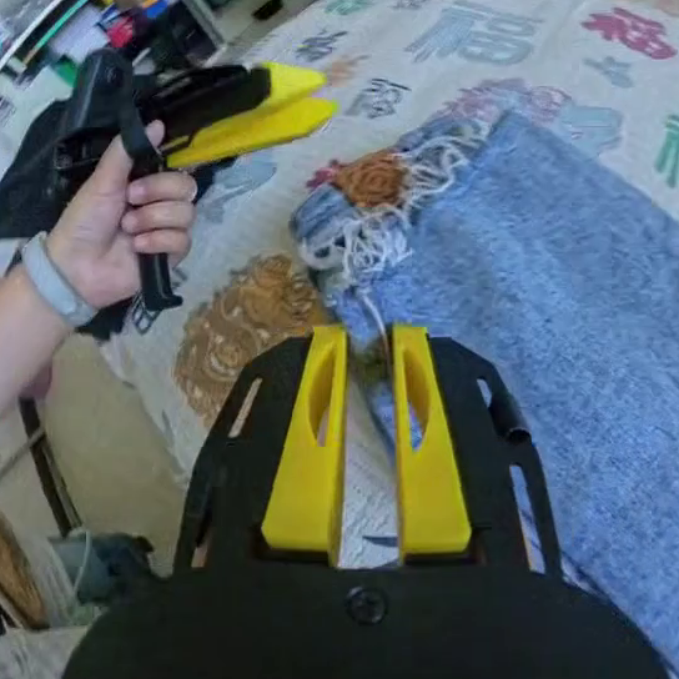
For this image, determine the depth of the spot at (584, 276). In inches, please. -> 6.2
For this image, determine the depth of the spot at (583, 240). In inches, please. -> 6.3
For this image, determine the depth of the spot at (383, 454). In inches, please. -> 8.3
